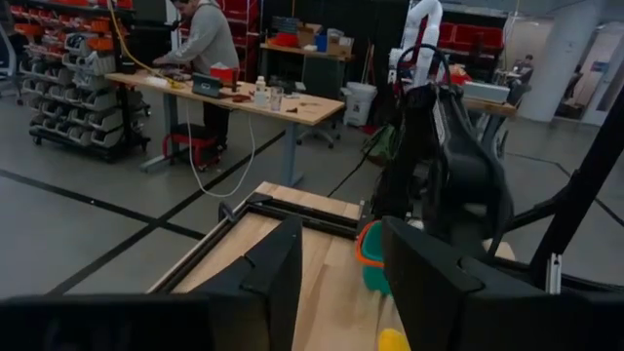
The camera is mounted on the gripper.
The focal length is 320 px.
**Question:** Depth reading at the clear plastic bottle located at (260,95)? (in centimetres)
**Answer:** 220.1 cm.

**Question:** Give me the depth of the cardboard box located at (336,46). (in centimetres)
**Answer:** 440.4 cm.

